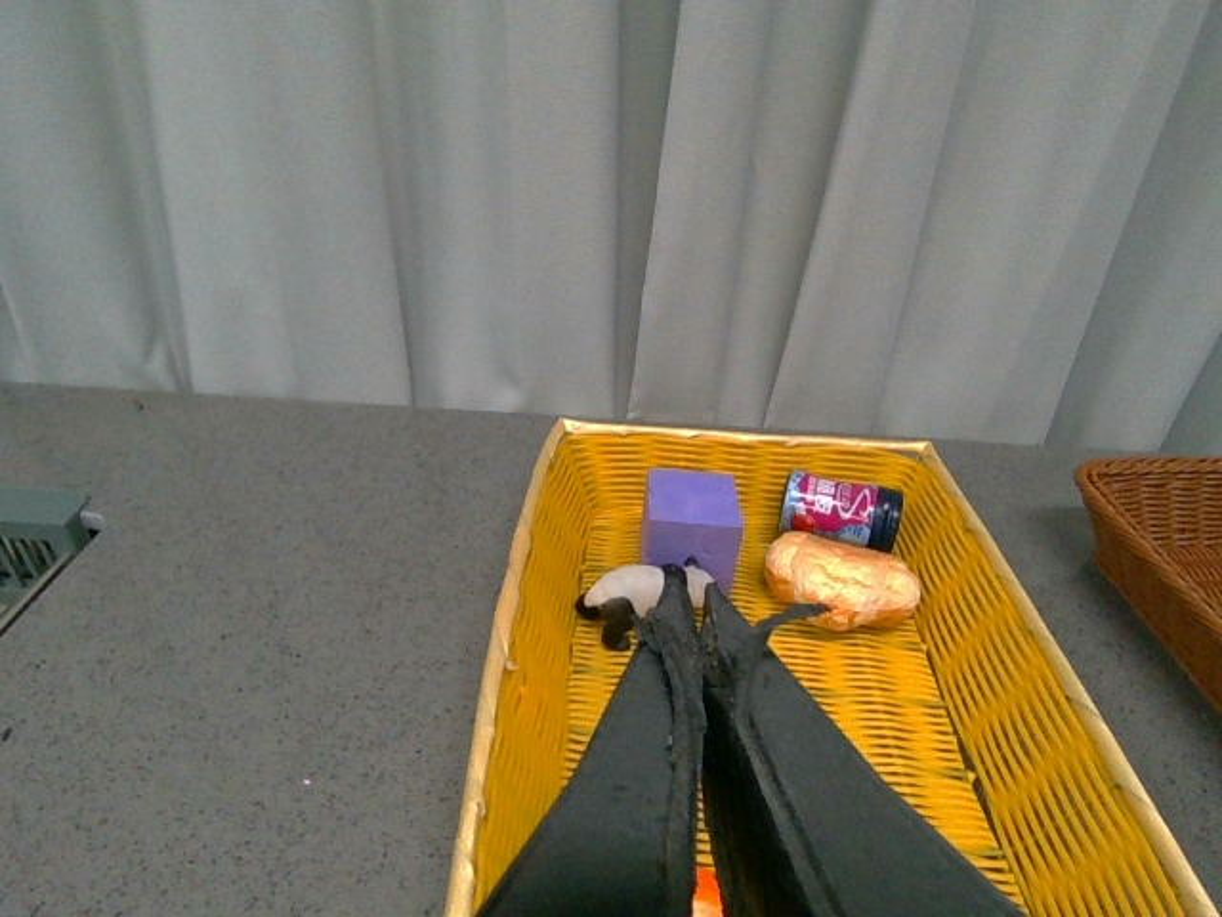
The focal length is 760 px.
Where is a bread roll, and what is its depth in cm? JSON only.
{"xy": [867, 587], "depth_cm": 45.2}
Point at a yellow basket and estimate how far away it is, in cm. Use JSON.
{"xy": [965, 705], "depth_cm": 42.6}
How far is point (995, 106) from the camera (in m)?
0.548
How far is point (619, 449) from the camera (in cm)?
57.2
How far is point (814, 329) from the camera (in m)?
0.634
